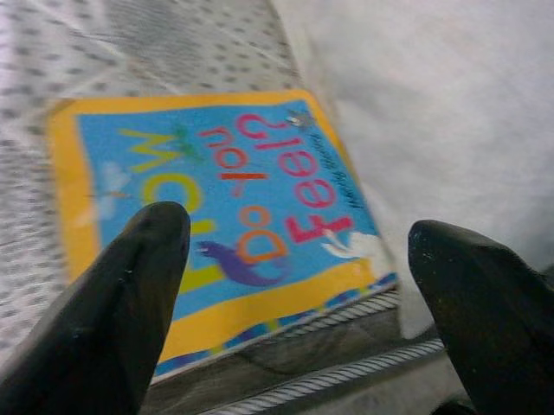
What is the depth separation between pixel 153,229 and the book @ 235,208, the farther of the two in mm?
Roughly 129 millimeters
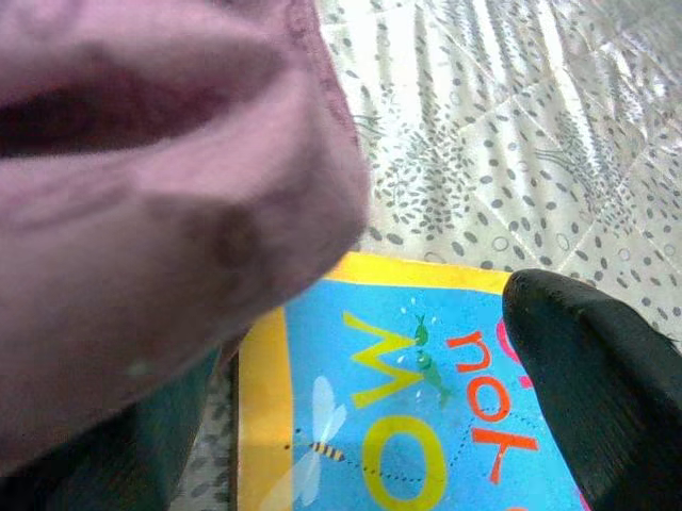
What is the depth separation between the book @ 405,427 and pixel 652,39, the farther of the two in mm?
Roughly 293 millimeters
